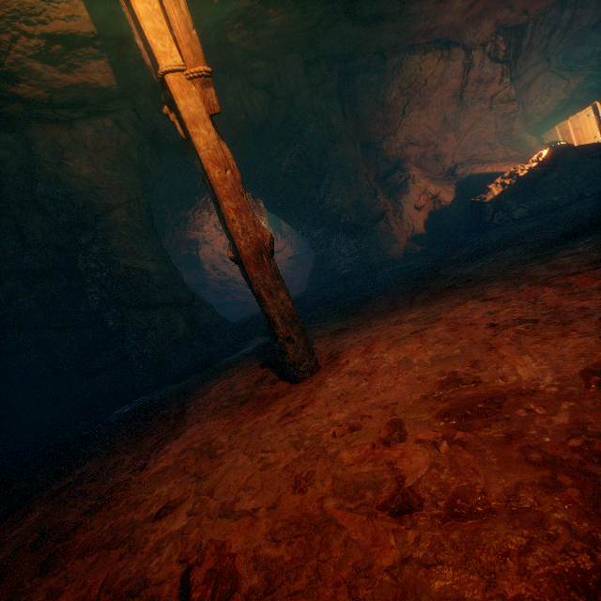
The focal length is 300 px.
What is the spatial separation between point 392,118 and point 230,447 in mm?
10153

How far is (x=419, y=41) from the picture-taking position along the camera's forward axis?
25.6 ft

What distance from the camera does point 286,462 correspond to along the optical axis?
5.19 feet

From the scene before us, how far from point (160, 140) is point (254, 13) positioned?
119 inches

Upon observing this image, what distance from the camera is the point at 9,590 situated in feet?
5.20

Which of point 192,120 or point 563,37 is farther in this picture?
point 563,37

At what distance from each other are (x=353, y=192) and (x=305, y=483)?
843 centimetres

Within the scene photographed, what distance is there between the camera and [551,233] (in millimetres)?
4250

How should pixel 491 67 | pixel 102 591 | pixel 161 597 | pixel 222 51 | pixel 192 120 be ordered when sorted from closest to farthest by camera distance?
1. pixel 161 597
2. pixel 102 591
3. pixel 192 120
4. pixel 222 51
5. pixel 491 67

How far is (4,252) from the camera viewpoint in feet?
18.2

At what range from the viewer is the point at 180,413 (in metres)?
3.39

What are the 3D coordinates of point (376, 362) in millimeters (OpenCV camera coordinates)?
(574, 467, 2281)

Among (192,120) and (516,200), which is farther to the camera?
(516,200)

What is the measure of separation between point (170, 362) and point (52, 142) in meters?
4.31

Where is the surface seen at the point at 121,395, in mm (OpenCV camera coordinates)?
(-3642, 1940, 6117)

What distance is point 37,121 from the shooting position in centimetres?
496

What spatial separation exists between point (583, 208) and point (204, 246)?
1340 centimetres

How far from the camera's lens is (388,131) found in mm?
9438

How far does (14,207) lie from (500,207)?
418 inches

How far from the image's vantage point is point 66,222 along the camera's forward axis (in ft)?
19.4

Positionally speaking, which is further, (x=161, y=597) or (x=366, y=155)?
(x=366, y=155)

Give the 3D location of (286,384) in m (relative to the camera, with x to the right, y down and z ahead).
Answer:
(-0.14, 0.83, 2.98)

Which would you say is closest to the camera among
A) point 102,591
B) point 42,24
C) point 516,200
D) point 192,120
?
point 102,591
